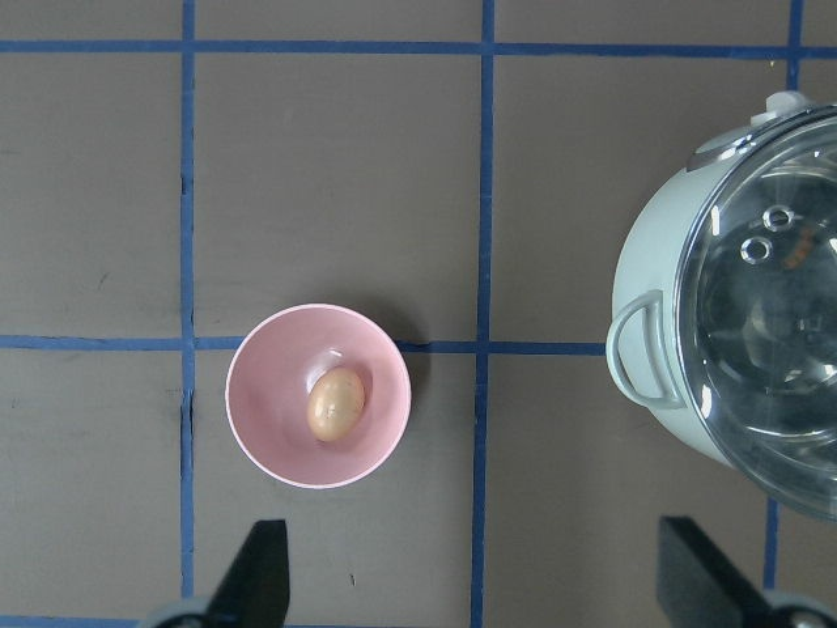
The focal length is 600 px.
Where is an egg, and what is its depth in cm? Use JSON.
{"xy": [338, 395], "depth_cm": 45.3}
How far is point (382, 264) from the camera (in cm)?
48.7
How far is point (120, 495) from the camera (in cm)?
49.7
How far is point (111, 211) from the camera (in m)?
0.49
